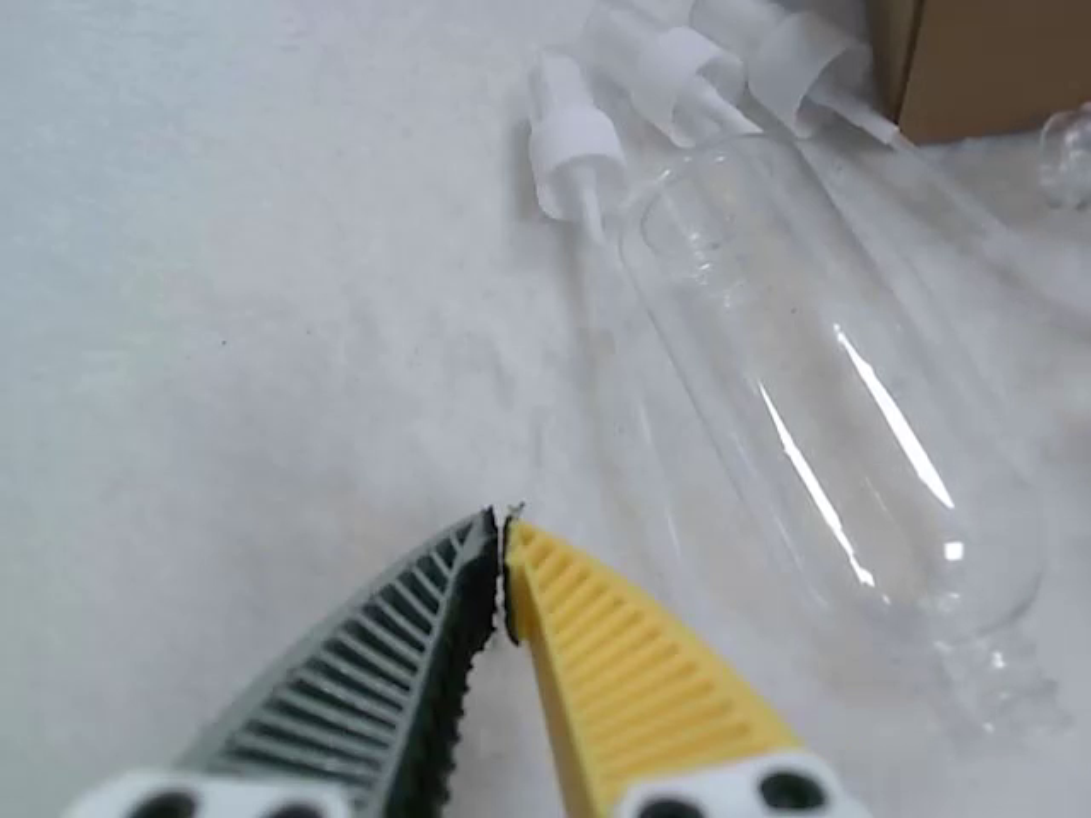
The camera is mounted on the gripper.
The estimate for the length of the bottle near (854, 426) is 13.7 cm.
